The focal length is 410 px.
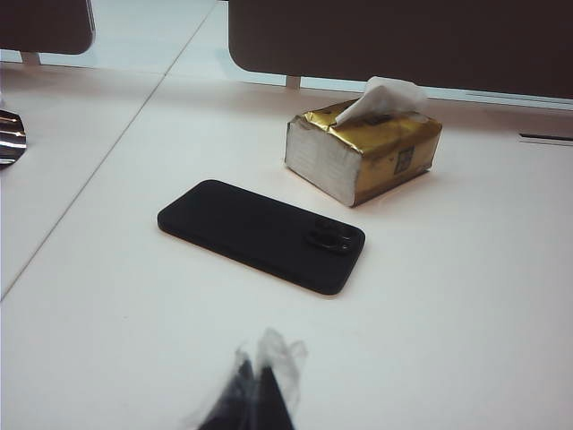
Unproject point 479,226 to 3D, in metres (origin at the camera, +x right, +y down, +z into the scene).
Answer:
(0.172, 0.009, 0.379)

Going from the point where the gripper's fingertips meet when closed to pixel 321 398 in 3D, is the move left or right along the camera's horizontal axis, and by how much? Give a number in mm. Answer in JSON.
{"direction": "right", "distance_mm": 25}

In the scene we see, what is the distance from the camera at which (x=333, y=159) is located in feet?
1.235

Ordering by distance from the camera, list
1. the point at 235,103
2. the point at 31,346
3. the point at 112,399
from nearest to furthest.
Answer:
1. the point at 112,399
2. the point at 31,346
3. the point at 235,103

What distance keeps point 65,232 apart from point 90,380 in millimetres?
141

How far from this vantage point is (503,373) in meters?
0.250

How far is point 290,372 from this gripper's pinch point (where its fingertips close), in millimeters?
151

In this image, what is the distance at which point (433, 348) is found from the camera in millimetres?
261

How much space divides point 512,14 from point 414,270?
0.478 metres

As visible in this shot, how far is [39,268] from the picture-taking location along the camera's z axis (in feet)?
0.938

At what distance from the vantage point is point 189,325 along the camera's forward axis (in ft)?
0.845

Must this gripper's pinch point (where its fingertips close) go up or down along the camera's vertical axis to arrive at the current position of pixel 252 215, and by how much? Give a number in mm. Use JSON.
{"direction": "up", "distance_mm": 38}

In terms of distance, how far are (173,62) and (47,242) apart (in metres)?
0.484

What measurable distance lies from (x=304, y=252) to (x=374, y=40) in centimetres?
42.4

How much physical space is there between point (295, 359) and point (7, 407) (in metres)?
0.152

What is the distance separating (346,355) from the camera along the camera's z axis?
0.821ft

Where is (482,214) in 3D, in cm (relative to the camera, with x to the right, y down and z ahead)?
(18.2, -0.1, 39.6)

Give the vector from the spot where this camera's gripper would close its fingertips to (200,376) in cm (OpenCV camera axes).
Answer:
(-4.4, 5.2, 13.5)

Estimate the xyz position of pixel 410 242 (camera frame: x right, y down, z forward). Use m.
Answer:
(0.100, 0.023, 0.349)

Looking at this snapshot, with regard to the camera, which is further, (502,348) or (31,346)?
(502,348)

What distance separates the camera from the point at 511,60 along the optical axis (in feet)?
2.049

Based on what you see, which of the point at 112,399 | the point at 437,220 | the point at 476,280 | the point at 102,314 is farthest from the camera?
the point at 437,220

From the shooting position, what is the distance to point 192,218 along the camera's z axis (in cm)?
33.2

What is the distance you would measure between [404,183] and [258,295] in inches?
8.84

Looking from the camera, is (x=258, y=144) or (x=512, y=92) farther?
(x=512, y=92)

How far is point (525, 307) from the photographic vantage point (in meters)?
0.298
